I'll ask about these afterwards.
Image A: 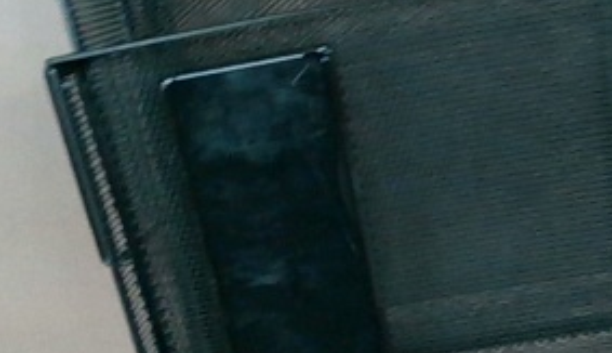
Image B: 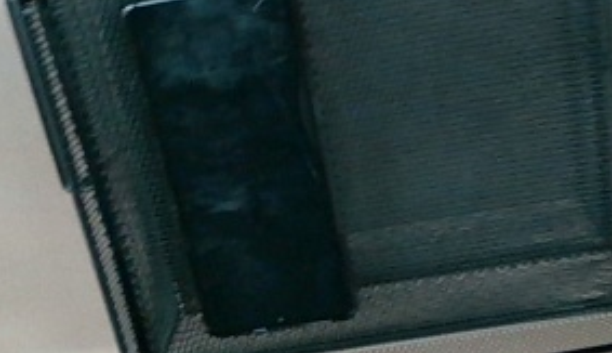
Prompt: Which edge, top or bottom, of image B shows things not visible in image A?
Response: bottom

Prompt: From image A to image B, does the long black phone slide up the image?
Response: yes

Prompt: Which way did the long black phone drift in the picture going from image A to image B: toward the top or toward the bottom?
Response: toward the top

